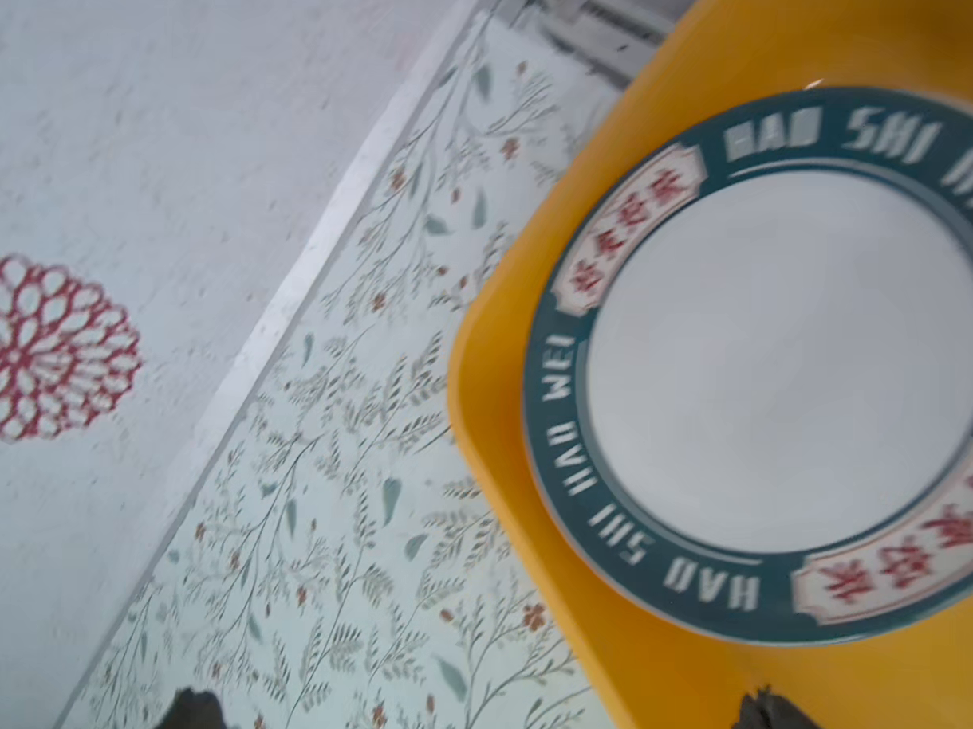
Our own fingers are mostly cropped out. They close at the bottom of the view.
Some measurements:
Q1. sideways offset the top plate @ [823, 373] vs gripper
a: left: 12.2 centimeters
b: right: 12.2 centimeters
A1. b: right: 12.2 centimeters

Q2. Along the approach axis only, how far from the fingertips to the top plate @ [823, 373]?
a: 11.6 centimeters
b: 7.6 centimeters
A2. a: 11.6 centimeters

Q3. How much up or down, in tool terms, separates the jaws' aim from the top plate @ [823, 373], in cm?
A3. up: 1.6 centimeters

